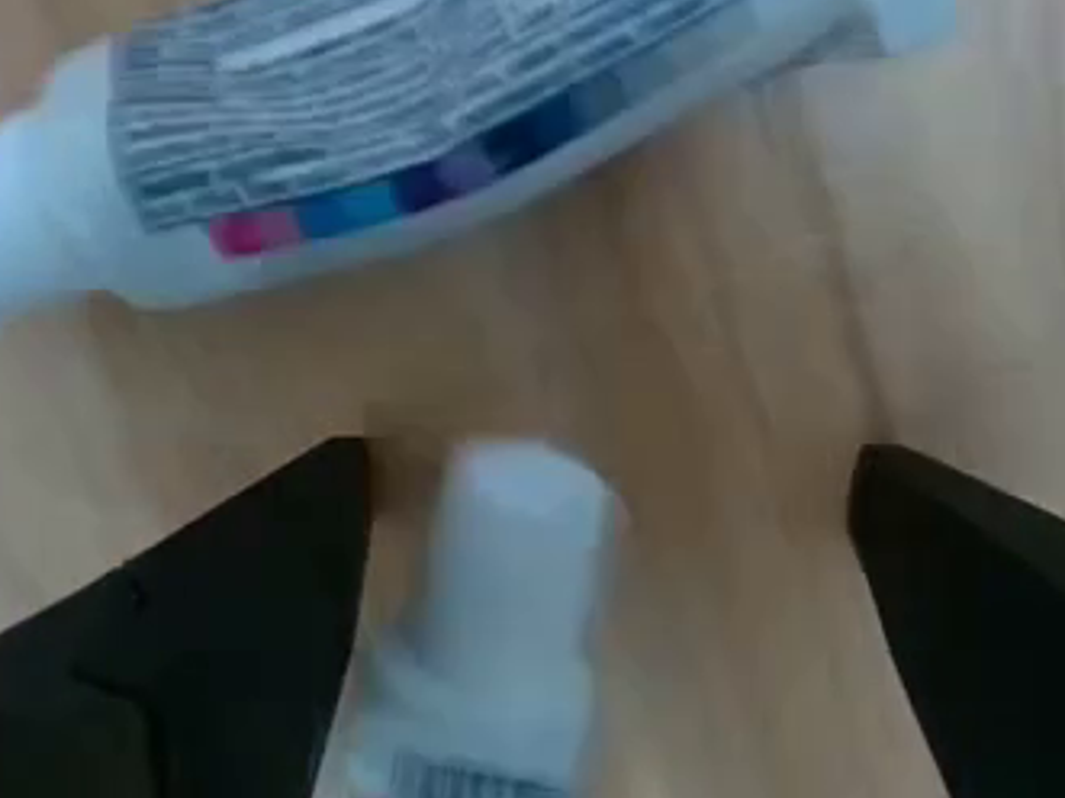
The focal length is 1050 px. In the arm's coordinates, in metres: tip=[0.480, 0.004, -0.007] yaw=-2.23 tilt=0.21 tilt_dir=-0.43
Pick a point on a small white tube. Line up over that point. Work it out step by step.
Small white tube: pixel (468, 658)
Where the gripper would land: (619, 470)
Error right in the image ≈ -0.015 m
Error up in the image ≈ -0.015 m
Image right, in the arm's axes = (cos(yaw), sin(yaw)) = (cos(-2.23), sin(-2.23)) = (-0.612, -0.790)
Image up, in the arm's axes = (-sin(yaw), cos(yaw)) = (0.790, -0.612)
Move = error right · image right + error up · image up = -0.015 · (-0.612, -0.790) + (-0.015) · (0.790, -0.612) = (-0.003, 0.021) m
Goal = tip + move = (0.480, 0.004) + (-0.003, 0.021) = (0.477, 0.025) m
Distance to move = √((-0.003)² + 0.021²) = 0.021 m
Lined up before the move (within 0.02 m)? 0.021 ≥ 0.02, so no
